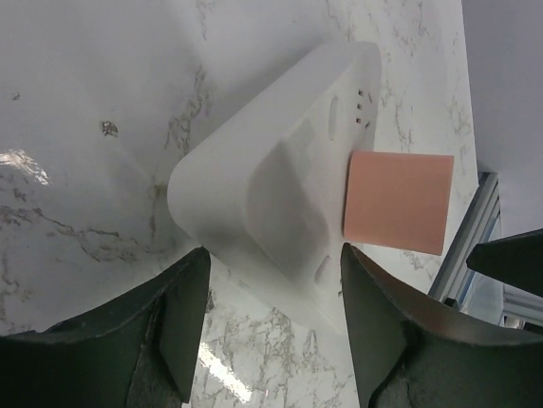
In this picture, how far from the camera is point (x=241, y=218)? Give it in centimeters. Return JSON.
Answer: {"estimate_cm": 10.7}
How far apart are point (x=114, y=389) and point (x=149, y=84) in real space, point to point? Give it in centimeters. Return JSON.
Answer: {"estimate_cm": 10.5}
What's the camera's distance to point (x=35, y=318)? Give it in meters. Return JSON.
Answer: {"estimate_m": 0.117}
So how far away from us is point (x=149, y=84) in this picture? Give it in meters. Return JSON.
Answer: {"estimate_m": 0.135}
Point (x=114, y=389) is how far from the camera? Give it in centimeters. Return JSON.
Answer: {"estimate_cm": 6.4}
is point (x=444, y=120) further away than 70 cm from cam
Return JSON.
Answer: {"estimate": false}
